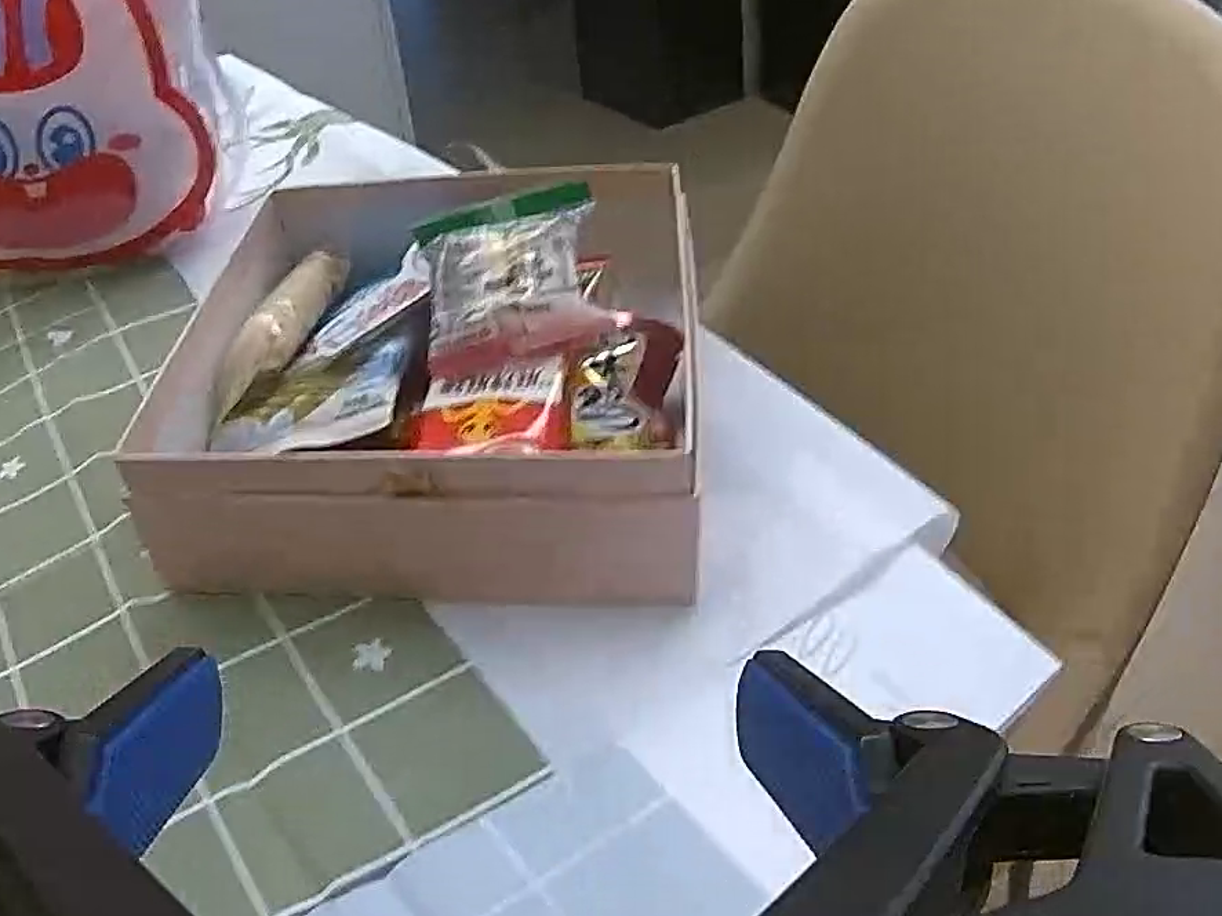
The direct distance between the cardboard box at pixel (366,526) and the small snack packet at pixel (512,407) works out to 6.9 centimeters.
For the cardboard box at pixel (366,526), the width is 21.2 centimeters.
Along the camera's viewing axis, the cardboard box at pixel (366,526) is 34.0 centimeters out.
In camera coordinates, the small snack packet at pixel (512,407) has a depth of 36.7 centimeters.
